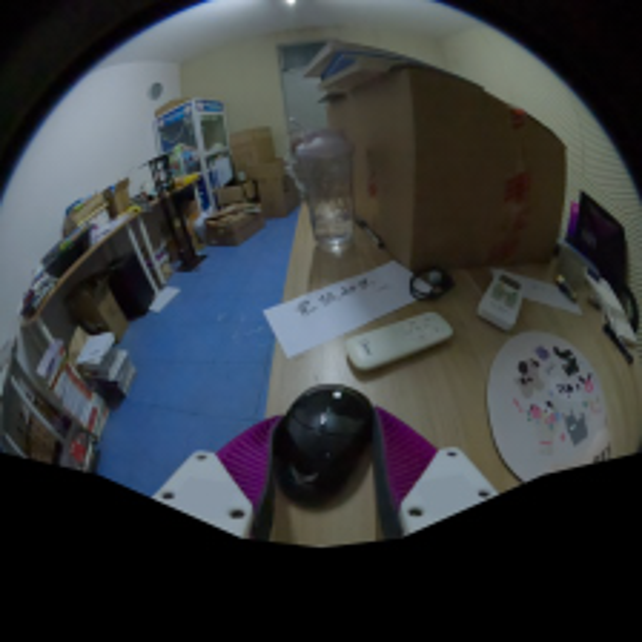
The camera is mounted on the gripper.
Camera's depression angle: 42 degrees
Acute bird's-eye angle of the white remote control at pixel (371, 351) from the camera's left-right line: 17 degrees
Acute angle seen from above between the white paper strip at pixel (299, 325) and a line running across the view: 27 degrees
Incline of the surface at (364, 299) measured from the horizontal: 1 degree
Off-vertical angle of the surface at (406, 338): 89 degrees
